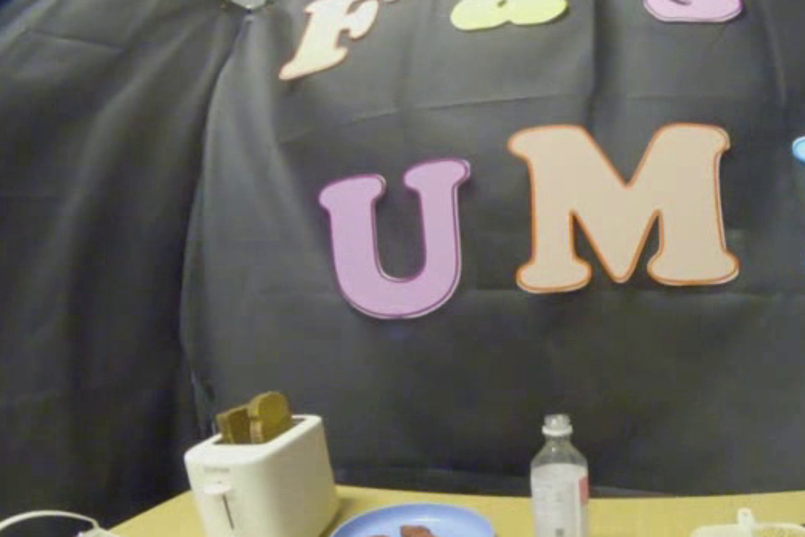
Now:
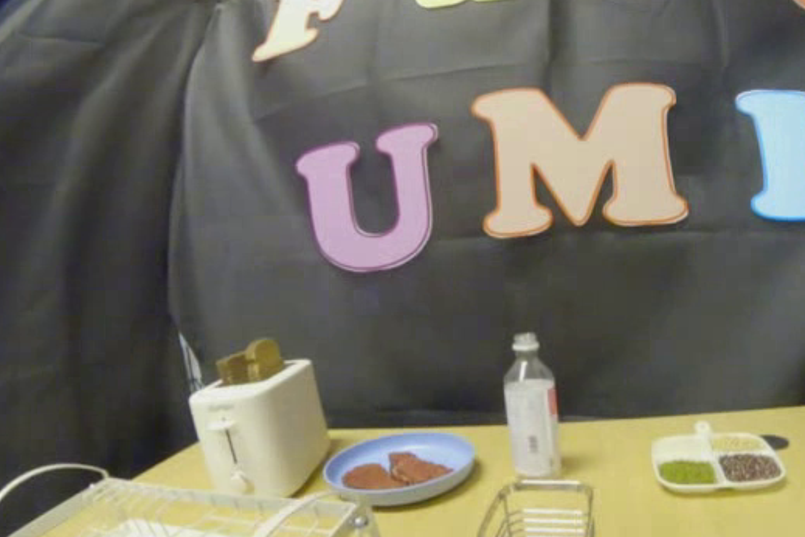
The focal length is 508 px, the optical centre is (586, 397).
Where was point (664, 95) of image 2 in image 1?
[717, 138]
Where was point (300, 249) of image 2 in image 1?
[320, 287]
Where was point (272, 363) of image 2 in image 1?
[277, 421]
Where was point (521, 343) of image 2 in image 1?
[553, 427]
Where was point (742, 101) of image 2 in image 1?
[799, 147]
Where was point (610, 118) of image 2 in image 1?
[658, 163]
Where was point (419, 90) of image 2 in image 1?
[453, 121]
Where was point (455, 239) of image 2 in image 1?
[485, 290]
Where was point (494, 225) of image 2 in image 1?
[527, 279]
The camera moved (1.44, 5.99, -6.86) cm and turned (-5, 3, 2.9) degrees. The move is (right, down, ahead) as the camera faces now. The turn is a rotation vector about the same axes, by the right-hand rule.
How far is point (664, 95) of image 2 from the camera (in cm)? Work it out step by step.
Match in image 1: (717, 138)
Lens distortion: too large to triangulate
Depth ≈ 74.3 cm
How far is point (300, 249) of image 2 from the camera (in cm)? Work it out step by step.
Match in image 1: (320, 287)
Lens distortion: too large to triangulate
Depth ≈ 83.8 cm
